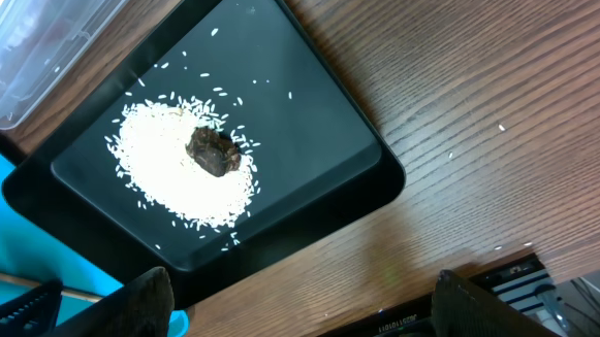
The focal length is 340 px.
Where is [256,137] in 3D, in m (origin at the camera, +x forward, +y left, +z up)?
(0.268, 0.035, 0.025)

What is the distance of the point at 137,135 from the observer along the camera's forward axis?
27.2 cm

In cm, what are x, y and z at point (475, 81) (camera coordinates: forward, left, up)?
(23.8, -12.6, 6.2)

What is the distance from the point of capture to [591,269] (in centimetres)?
32.9

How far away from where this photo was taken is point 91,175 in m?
0.30

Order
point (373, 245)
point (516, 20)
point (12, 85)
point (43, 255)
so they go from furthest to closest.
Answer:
point (43, 255)
point (373, 245)
point (12, 85)
point (516, 20)

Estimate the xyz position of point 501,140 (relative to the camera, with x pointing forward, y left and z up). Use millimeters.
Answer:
(261, -158, 22)

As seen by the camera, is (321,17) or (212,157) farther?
(212,157)

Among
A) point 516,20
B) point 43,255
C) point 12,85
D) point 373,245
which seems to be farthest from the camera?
point 43,255

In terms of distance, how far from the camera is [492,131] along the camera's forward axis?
258 millimetres

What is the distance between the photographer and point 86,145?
281 millimetres

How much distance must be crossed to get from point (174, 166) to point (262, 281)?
0.532 feet

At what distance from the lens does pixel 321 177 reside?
286mm

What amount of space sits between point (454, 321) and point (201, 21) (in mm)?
222

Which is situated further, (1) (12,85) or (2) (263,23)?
(1) (12,85)

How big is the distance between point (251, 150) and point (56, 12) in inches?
6.10

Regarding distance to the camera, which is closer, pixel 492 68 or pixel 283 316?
pixel 492 68

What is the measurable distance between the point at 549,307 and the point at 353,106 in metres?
0.28

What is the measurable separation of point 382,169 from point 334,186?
4.5 centimetres

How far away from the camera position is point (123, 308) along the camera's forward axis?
0.231 feet

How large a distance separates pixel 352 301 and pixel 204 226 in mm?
182

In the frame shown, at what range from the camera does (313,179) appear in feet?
0.94

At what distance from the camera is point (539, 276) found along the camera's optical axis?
316 mm
